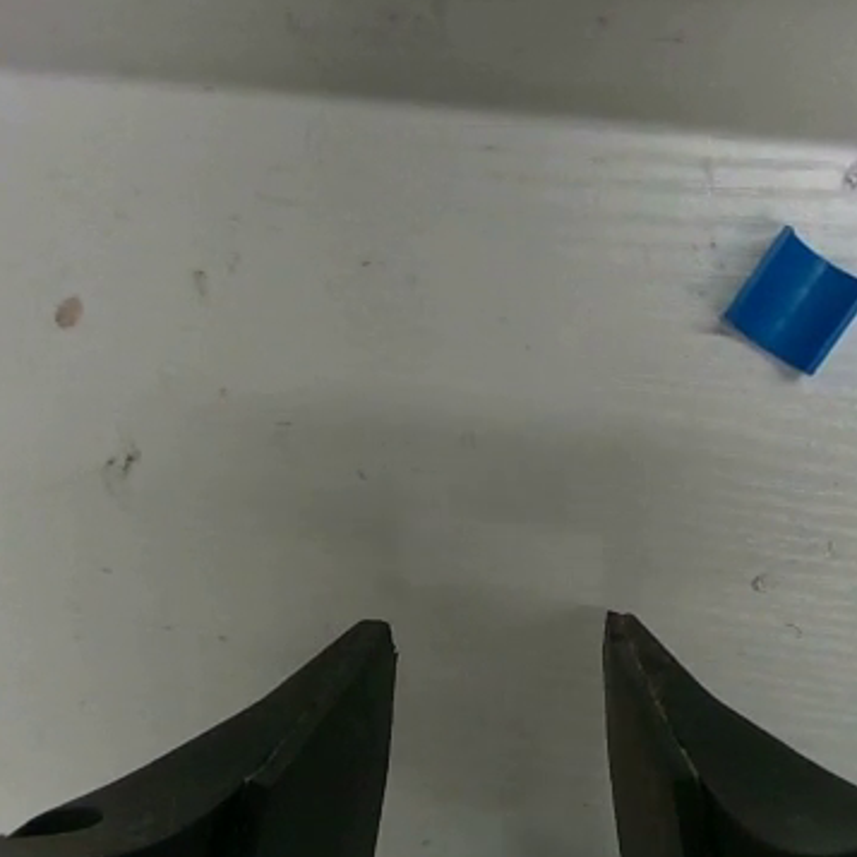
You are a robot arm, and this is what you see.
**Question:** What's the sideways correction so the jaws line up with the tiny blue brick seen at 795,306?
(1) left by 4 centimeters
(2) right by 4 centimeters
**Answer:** (2)

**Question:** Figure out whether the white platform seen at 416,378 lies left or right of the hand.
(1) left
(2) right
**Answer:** (1)

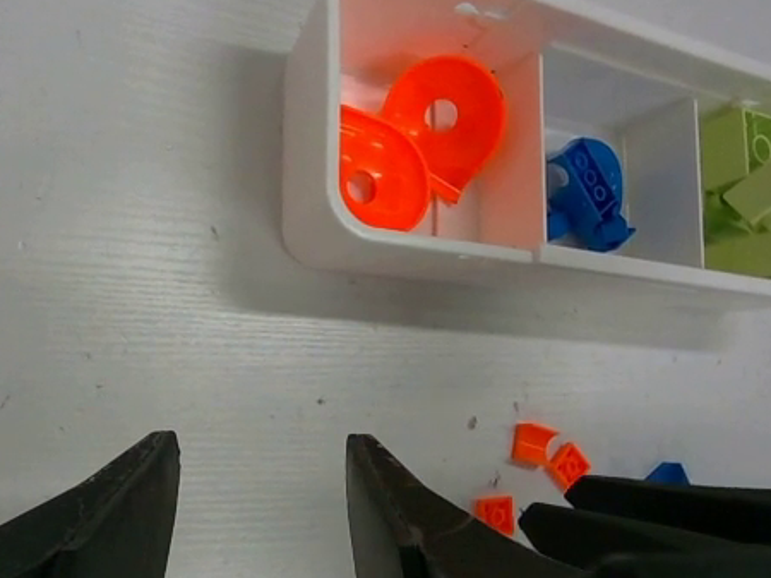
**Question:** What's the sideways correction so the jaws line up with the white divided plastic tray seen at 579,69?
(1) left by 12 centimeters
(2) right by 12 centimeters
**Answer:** (2)

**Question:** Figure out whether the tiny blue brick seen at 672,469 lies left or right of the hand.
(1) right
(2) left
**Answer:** (1)

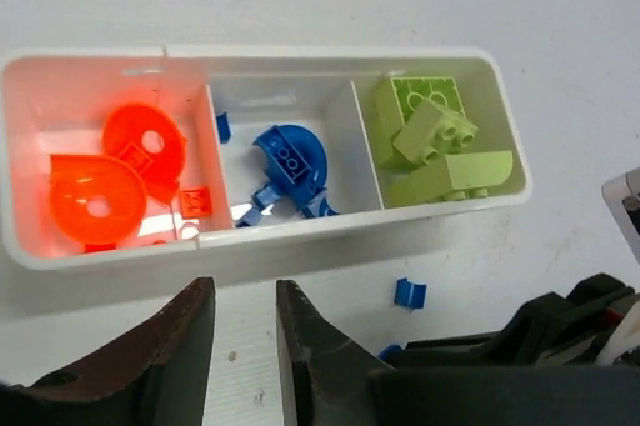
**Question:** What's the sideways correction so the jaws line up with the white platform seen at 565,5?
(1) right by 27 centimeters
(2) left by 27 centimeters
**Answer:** (1)

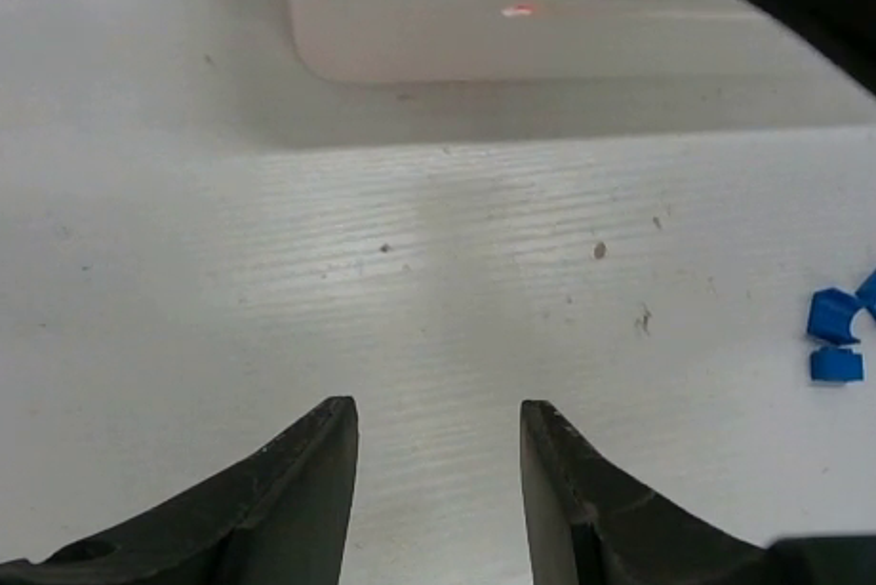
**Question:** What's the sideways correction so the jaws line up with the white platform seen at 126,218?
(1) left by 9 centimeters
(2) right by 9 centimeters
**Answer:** (1)

